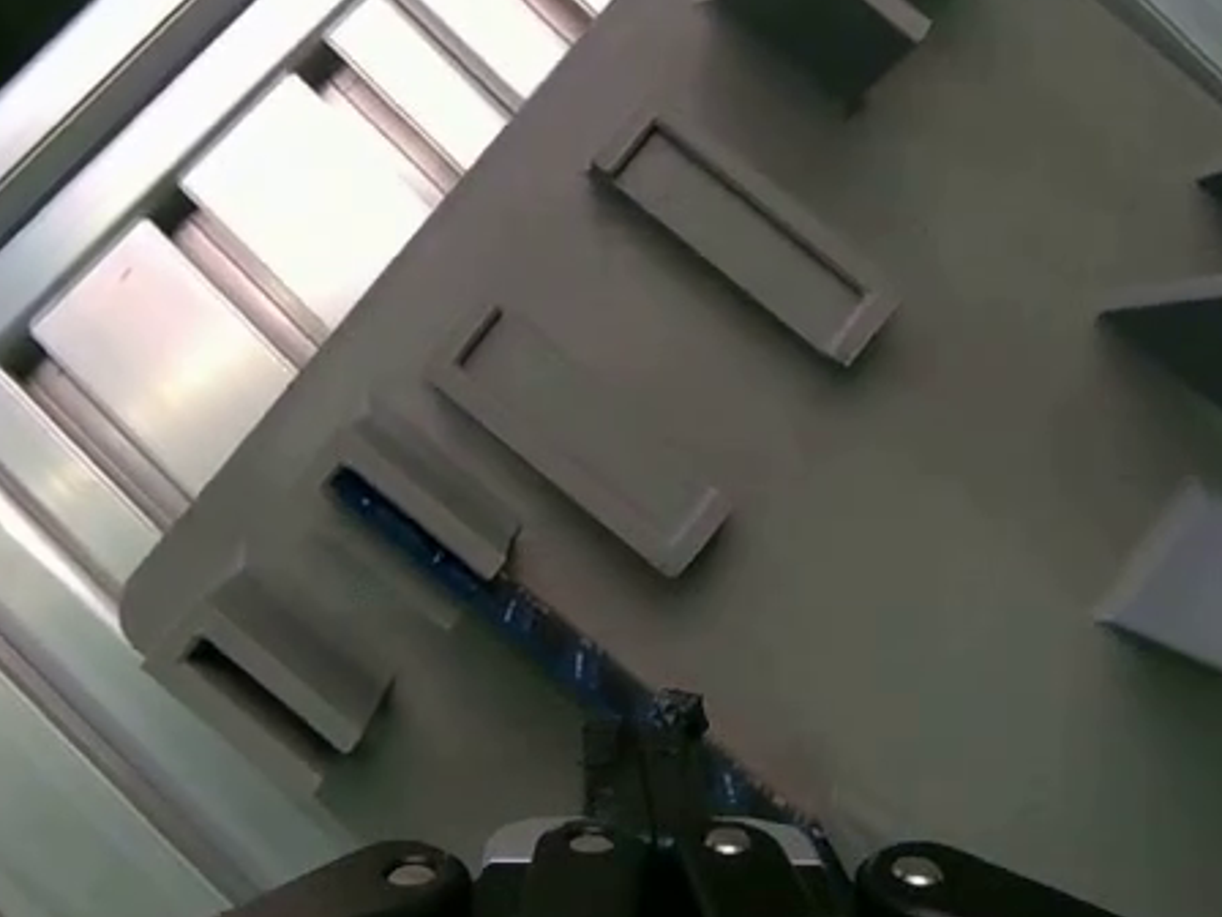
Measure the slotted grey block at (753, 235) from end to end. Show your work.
Physical span ≈ 5.6 cm
Edges: (625, 133), (875, 331)
Span in the image = sqrt((875 - 625)^2 + (331 - 133)^2) = 319 px
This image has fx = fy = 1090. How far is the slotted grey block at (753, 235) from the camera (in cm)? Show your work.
Depth = focal length * physical span / span in the image = 1090 * 5.6 / 319 = 19.1 cm
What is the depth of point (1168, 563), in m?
0.193
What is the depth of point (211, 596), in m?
0.178
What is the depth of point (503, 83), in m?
0.209
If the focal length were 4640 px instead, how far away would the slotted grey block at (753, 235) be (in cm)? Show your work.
Depth = focal length * physical span / span in the image = 4640 * 5.6 / 319 = 81.5 cm
